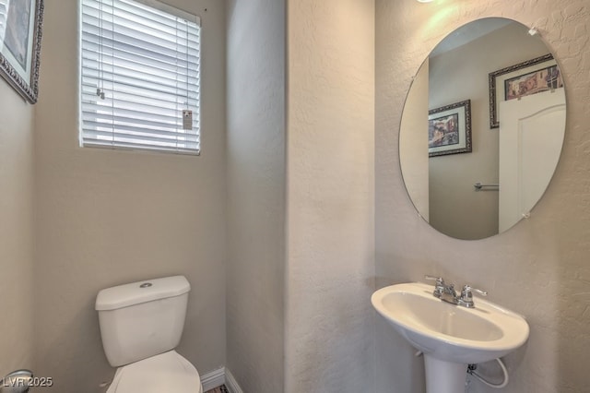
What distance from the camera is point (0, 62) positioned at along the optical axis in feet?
2.43

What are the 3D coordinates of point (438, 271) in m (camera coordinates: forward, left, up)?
(1.07, -0.63, -0.33)

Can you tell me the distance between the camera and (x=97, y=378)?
1.31 m

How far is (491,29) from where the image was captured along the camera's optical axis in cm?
93

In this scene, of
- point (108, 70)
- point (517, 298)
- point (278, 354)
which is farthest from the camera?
point (108, 70)

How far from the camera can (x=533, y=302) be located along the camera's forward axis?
0.82 metres

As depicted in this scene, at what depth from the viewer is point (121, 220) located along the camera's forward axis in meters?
1.36

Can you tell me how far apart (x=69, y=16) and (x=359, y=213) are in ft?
5.89

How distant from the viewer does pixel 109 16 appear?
1341 millimetres

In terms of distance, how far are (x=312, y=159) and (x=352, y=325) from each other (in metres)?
0.86

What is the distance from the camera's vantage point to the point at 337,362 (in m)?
1.18

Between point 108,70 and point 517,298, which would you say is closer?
point 517,298

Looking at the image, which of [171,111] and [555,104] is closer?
[555,104]

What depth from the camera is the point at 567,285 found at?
755 mm

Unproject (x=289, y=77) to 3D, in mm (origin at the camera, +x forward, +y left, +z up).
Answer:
(1015, 21, 493)

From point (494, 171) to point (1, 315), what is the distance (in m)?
1.83

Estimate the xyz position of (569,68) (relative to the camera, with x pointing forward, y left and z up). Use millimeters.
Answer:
(758, -853, 397)

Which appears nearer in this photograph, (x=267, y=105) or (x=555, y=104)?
(x=555, y=104)

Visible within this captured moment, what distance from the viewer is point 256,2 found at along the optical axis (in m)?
1.25

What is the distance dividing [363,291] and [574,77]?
1.13m

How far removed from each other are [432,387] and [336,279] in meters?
0.52

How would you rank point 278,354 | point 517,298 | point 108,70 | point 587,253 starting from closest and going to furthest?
1. point 587,253
2. point 517,298
3. point 278,354
4. point 108,70

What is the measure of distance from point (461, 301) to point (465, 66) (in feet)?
3.12
